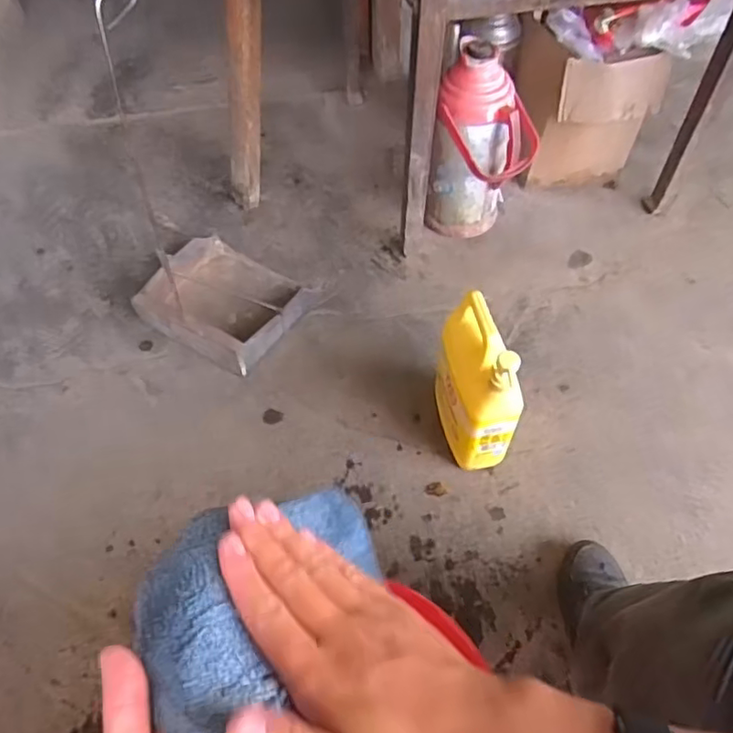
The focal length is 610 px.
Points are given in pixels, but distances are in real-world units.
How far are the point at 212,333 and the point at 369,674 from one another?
2.758 ft

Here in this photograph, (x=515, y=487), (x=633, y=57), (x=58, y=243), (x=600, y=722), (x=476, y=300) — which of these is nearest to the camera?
(x=600, y=722)

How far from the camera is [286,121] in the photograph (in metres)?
1.50

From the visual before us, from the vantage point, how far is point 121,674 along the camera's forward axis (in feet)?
0.95

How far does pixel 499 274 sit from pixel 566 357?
0.736 feet

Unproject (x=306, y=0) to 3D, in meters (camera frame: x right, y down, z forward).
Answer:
(-0.155, -0.949, 1.576)

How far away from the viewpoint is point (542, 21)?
3.762ft

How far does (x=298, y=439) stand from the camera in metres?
1.02

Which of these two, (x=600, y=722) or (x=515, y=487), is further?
(x=515, y=487)

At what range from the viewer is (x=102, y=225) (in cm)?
131.5

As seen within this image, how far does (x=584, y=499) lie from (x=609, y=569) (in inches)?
5.43

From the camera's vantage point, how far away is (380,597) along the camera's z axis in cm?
34.8

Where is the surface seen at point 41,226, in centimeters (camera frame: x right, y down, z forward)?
(-70.6, -30.5, 132.2)

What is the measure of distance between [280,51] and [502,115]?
87.6 centimetres

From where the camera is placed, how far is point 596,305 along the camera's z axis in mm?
1138

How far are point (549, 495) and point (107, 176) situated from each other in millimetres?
1169

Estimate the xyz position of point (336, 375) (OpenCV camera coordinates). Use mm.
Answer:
(-53, 15, 1081)

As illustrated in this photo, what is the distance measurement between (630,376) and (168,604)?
92.5 cm

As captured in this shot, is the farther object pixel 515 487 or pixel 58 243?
pixel 58 243

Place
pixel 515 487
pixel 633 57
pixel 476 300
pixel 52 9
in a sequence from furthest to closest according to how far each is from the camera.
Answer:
pixel 52 9 → pixel 633 57 → pixel 515 487 → pixel 476 300

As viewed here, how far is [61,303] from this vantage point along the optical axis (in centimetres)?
119.8

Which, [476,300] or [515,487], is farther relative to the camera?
[515,487]

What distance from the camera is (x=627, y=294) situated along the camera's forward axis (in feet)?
3.77
